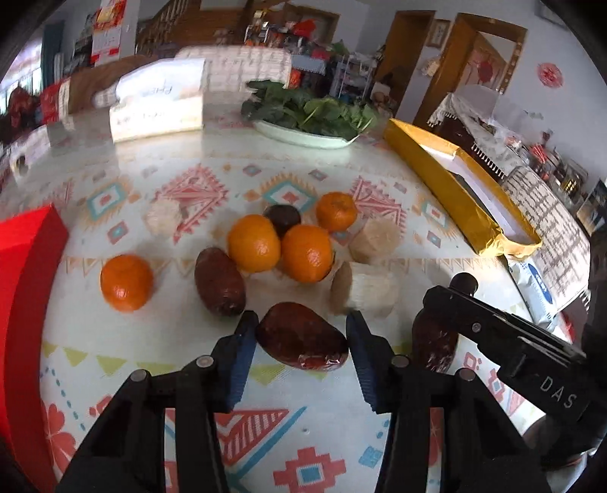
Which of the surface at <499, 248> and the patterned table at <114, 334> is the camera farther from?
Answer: surface at <499, 248>
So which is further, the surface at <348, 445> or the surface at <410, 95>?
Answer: surface at <410, 95>
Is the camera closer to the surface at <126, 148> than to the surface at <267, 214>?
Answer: no
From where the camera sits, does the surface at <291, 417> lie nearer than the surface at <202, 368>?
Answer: no
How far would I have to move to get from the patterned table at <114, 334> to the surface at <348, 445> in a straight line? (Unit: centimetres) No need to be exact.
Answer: 15
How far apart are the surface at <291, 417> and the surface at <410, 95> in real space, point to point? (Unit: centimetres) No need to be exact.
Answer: 324
